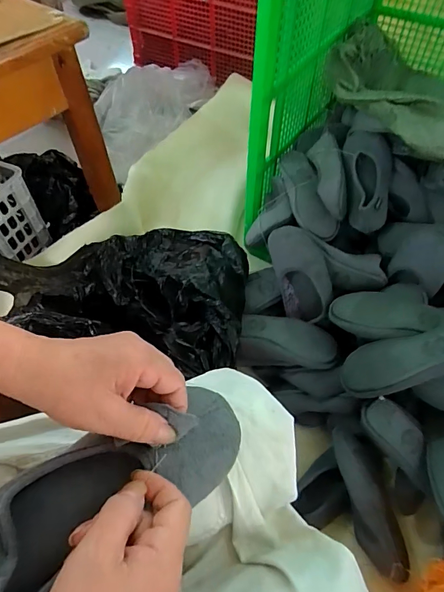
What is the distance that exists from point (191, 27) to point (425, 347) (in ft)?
4.472

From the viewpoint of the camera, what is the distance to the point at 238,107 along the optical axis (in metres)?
1.354

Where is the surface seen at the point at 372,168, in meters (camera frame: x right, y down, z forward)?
(0.310, -0.263, 0.819)

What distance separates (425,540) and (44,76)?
96.8 centimetres

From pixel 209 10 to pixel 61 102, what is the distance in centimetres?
97.6

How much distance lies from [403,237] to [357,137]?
0.801 ft

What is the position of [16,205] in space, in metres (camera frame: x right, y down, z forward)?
(-0.457, -0.202, 0.881)

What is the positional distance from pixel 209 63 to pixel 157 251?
37.73 inches

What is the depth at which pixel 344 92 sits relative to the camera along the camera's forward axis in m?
0.864

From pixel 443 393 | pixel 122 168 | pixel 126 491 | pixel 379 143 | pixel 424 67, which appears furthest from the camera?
pixel 122 168

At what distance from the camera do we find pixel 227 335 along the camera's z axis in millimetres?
678

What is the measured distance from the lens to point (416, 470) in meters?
0.627

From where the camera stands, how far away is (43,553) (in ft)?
0.967

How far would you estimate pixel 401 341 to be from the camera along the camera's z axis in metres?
0.647

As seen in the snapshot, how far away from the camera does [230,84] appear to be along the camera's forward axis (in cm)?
136.8

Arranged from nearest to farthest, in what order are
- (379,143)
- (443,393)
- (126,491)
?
(126,491) → (443,393) → (379,143)

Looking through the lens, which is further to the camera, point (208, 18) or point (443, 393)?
point (208, 18)

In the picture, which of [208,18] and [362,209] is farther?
[208,18]

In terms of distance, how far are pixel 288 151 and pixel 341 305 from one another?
0.408m

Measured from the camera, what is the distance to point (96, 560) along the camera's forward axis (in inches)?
8.79

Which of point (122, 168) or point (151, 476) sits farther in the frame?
point (122, 168)

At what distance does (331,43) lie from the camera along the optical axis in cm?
87.7

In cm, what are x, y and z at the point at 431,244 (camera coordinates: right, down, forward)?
(38.8, -9.5, 73.4)
